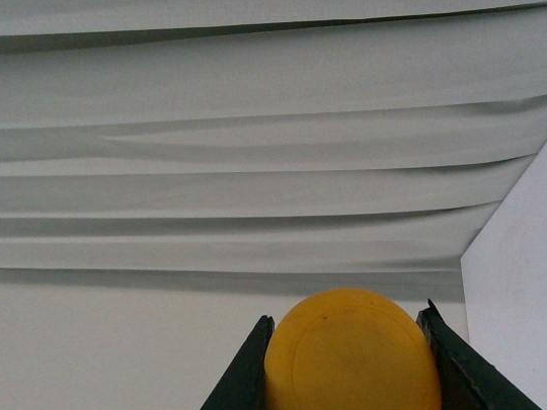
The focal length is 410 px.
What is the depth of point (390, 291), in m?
0.84
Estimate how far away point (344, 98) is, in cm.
37.3
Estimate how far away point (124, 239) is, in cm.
69.2
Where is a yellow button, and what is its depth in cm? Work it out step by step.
Position in the image: (354, 392)
Opposite edges: (266, 378), (438, 378)
Size in pixels = 438 - 266 = 172 px
Physical size ≈ 3.5 cm
Depth = focal length × physical size / size in pixels = 410 × 3.5 / 172 = 8.3 cm
